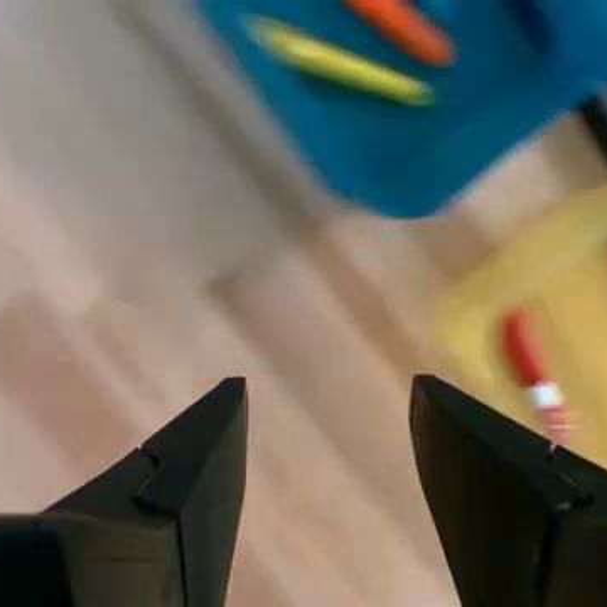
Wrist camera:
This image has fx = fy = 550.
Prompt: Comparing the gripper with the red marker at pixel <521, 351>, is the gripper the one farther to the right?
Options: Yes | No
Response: No

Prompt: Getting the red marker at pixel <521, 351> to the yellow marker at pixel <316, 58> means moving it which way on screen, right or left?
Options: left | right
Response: left

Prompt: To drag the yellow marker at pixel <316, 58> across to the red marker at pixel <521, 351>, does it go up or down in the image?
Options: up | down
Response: down

